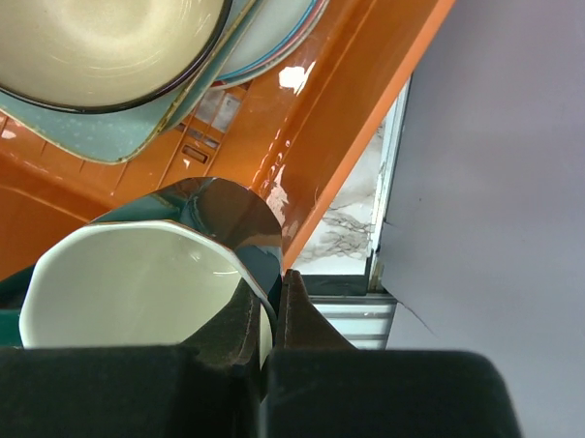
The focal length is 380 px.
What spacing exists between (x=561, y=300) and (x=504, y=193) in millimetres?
85

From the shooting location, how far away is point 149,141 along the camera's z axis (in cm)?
21.1

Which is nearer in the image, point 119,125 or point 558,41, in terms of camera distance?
point 119,125

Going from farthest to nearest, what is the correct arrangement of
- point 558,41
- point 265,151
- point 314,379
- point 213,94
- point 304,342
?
point 265,151, point 213,94, point 558,41, point 304,342, point 314,379

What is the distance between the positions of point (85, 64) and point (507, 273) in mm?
297

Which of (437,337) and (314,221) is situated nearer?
(314,221)

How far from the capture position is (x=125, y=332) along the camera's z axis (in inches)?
5.69

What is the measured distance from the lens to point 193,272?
0.559 ft

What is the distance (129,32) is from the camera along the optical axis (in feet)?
0.667

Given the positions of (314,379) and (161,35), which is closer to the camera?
(314,379)

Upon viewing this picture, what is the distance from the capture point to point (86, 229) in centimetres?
11.1

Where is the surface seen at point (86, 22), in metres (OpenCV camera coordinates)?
(-0.108, -0.103, 0.199)

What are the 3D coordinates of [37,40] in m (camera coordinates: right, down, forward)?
(-0.121, -0.085, 0.180)

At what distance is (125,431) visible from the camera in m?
0.029

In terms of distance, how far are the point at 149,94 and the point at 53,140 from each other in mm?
76

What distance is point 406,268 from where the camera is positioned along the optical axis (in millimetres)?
420

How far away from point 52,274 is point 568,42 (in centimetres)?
29.6

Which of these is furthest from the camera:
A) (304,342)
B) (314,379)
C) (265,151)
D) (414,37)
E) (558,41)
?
(265,151)

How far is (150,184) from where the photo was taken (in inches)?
13.34

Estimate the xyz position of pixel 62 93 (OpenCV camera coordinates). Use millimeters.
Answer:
(-100, -55, 164)

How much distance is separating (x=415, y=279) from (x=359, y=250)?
0.066 metres

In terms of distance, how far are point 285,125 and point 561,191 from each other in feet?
0.700

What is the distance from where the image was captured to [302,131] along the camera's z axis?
0.299m
